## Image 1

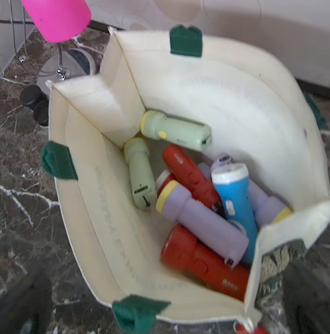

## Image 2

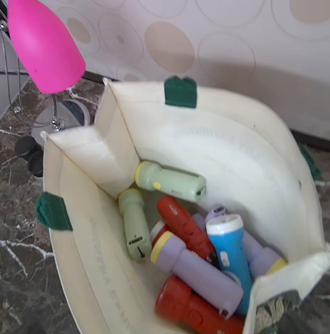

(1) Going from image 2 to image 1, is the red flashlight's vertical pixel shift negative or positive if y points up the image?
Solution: positive
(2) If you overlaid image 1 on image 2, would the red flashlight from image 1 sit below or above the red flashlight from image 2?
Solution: above
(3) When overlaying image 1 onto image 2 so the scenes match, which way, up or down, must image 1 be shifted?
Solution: down
